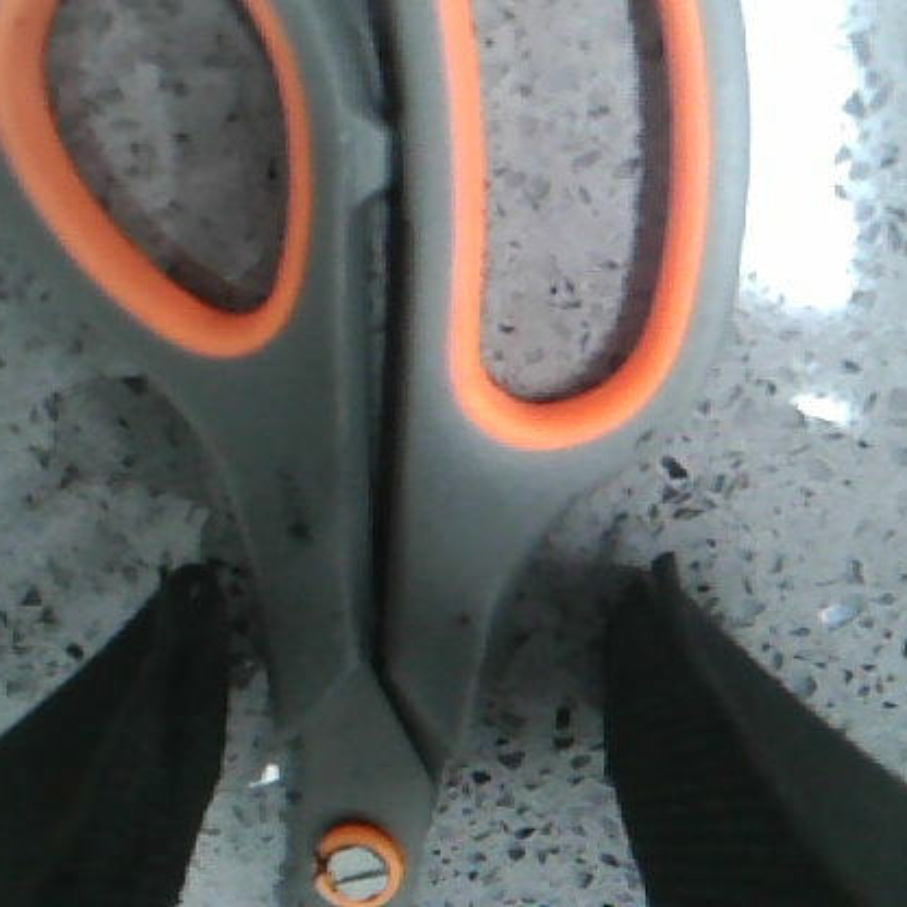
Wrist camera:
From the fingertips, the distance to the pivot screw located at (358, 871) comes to 3.1 centimeters.
